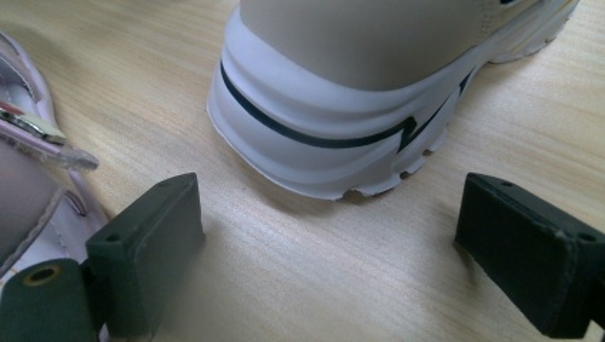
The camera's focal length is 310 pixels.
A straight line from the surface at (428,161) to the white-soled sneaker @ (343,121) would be 2.0 inches long.
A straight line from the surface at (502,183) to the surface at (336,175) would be 1.7 inches long.
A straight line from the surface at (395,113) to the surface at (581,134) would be 3.5 inches long.
